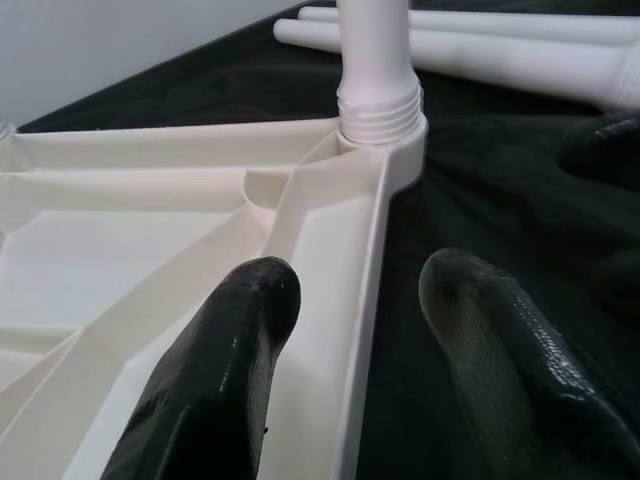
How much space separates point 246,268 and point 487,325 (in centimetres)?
4.9

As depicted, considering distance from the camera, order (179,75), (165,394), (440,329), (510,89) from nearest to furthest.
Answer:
(165,394)
(440,329)
(510,89)
(179,75)

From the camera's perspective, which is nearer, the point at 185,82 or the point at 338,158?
the point at 338,158

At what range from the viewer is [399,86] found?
8.96 inches

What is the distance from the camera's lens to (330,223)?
23.5cm

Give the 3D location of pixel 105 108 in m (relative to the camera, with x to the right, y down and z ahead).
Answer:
(-0.240, -0.146, 0.441)

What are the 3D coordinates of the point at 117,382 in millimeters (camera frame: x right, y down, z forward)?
(-91, 62, 177)

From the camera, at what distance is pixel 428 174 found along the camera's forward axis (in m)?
0.28

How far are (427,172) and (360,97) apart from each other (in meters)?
0.08

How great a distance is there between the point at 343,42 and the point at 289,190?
88mm

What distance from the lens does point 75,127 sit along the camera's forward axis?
41.3 cm

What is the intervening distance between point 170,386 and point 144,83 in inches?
19.14

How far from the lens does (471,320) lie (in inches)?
3.04

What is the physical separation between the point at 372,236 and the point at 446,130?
0.539 ft

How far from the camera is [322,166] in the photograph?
235 millimetres

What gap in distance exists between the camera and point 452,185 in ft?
0.86

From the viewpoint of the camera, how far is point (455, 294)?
3.32 inches

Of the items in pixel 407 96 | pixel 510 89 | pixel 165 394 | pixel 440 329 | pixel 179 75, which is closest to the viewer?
pixel 165 394

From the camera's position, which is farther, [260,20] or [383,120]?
[260,20]

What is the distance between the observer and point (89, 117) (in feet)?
1.41

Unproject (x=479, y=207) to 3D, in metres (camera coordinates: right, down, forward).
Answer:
(0.093, -0.020, 0.243)

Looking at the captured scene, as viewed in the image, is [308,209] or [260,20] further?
[260,20]

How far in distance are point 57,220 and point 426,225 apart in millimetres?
268
